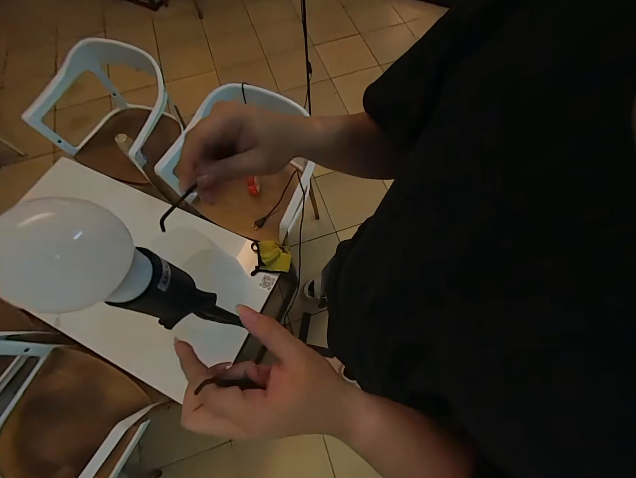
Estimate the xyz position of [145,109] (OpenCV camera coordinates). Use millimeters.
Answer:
(-948, -714, 1551)

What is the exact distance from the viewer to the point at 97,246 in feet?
0.423

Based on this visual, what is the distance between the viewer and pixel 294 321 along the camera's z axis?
1.551 m

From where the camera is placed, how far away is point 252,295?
1078 mm

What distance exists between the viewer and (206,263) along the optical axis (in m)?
1.070

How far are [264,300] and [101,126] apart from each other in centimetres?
134.2

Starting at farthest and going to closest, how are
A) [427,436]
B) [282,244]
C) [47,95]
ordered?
1. [47,95]
2. [282,244]
3. [427,436]

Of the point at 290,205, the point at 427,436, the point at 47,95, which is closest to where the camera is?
the point at 427,436

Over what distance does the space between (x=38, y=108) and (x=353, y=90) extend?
57.74 inches

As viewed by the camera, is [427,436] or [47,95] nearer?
[427,436]

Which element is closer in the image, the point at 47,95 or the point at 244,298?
the point at 244,298

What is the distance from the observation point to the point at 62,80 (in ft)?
4.278

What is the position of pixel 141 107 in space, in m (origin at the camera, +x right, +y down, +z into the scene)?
(-0.971, -0.721, 1.546)

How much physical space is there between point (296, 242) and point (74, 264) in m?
1.538

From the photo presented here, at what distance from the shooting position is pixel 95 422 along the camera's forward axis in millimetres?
1074

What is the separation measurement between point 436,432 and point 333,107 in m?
1.744

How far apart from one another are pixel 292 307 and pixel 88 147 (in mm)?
1373

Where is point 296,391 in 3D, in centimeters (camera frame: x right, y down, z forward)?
(-1.8, 12.5, 23.1)

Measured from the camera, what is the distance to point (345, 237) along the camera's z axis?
174.2 cm

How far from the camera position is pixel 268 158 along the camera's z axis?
0.280 m

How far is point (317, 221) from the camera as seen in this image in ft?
5.750

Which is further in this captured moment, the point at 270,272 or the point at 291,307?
the point at 291,307

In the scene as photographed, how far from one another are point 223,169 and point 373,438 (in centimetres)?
28.4
